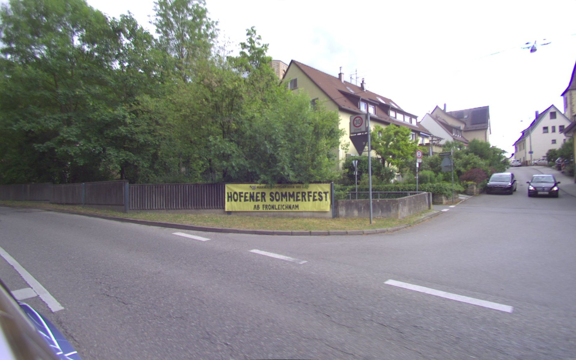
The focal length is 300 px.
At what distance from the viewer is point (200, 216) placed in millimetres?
10604

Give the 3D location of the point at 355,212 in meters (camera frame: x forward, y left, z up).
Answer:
(11.30, -2.69, -1.22)

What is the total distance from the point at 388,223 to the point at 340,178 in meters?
2.50

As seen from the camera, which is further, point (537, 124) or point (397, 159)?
point (537, 124)

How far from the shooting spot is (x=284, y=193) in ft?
36.8

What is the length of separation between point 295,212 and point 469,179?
20.7 m

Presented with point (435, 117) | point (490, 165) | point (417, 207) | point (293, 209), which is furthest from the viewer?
point (435, 117)

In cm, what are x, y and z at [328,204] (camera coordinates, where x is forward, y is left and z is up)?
(1109, -167, -92)

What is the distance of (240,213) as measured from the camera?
37.2ft

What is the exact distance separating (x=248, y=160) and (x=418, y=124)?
37.6 meters

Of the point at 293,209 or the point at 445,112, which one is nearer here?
the point at 293,209

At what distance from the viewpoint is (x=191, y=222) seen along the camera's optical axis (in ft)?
30.3

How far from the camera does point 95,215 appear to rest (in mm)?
11691

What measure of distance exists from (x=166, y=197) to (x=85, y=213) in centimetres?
386

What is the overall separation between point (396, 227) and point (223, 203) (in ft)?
20.3

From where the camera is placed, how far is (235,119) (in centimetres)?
1153

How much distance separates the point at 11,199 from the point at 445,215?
25.3 m

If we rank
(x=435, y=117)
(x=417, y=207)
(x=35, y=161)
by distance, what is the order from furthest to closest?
(x=435, y=117) > (x=35, y=161) > (x=417, y=207)

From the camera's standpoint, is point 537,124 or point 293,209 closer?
point 293,209

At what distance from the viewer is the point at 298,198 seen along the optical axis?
11.2 metres

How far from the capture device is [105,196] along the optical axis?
12.5 meters

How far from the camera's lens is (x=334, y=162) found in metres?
11.5

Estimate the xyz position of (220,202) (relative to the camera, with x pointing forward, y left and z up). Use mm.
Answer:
(11351, 2393, -856)
